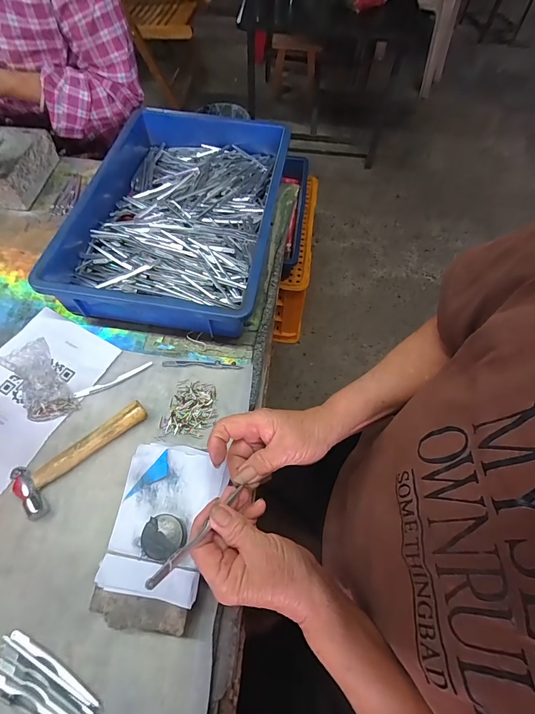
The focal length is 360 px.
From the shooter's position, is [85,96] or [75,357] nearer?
[75,357]

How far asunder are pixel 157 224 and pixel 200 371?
254 millimetres

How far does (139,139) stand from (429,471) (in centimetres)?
72.8

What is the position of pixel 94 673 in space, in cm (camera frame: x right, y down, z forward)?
(-15.8, 28.9, 33.0)

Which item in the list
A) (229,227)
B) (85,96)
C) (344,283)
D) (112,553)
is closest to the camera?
(112,553)

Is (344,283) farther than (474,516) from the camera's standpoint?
Yes

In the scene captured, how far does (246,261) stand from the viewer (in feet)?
1.766

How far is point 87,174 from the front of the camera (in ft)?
2.185

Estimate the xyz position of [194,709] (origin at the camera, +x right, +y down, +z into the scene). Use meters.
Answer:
(-0.063, 0.303, 0.310)

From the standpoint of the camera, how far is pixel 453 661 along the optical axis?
20.8 cm

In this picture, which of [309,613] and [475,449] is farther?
[309,613]

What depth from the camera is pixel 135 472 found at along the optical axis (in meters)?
0.373

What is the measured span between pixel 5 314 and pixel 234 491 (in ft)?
1.413

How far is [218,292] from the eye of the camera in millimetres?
506

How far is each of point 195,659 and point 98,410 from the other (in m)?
0.282

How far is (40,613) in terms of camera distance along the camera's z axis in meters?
0.351

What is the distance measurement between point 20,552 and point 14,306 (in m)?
0.326

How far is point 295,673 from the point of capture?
385 millimetres

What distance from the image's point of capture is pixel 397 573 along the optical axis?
10.40 inches

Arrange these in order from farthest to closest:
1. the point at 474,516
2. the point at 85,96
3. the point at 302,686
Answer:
the point at 85,96
the point at 302,686
the point at 474,516

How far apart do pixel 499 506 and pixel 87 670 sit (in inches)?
14.97

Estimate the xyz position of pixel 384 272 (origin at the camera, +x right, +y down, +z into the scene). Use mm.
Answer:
(402, -292, 1246)

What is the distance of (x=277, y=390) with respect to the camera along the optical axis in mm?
1049
